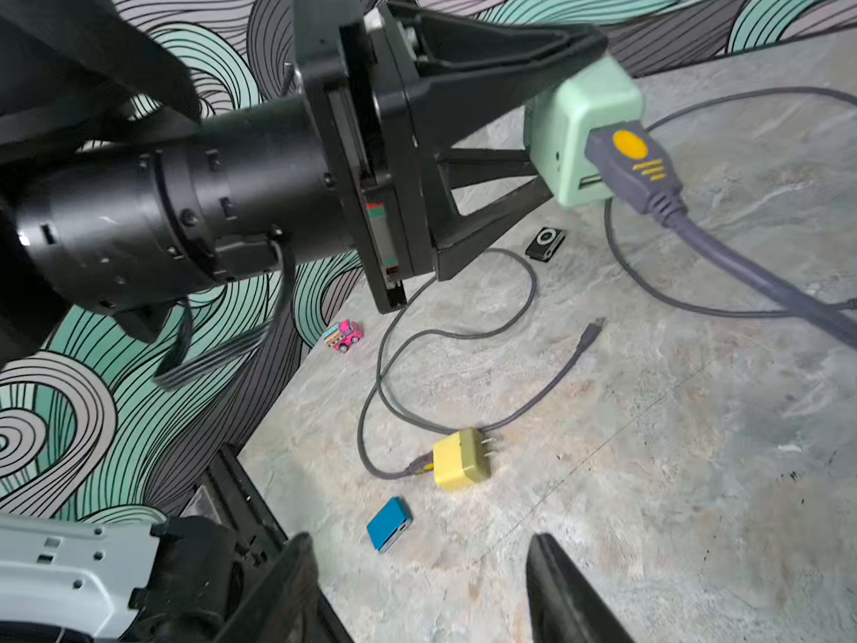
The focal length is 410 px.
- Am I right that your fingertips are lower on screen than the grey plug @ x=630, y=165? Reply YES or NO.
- YES.
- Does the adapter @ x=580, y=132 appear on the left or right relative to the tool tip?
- Going by the photo, right.
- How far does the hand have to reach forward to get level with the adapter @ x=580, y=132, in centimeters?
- Estimated 8.3 centimeters.
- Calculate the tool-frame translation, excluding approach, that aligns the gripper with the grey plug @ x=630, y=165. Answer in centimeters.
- Move the gripper 6.3 centimeters right and 7.3 centimeters up.
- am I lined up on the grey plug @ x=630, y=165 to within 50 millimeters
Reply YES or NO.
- NO
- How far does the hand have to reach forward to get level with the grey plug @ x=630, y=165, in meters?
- Something like 0.067 meters.
